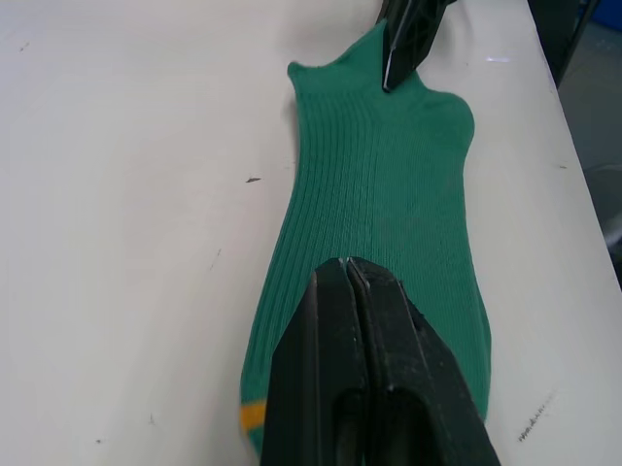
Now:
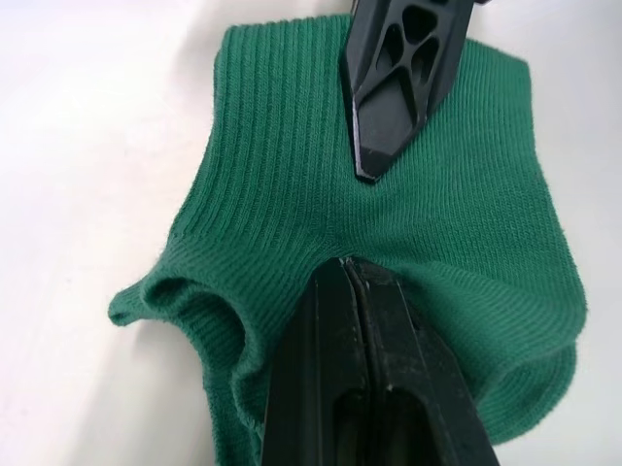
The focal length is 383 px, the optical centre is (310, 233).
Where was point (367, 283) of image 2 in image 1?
on the gripper
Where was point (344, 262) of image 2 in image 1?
on the gripper
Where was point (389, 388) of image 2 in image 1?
on the gripper
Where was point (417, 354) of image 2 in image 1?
on the gripper
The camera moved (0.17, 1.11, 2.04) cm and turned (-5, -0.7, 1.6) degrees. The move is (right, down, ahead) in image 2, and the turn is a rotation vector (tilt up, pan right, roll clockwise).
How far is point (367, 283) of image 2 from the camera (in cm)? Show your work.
In image 1: it moves with the camera, so can't triangulate
Depth by eye ≈ 7.0 cm
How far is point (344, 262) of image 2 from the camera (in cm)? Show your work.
In image 1: it moves with the camera, so can't triangulate
Depth by eye ≈ 7.8 cm
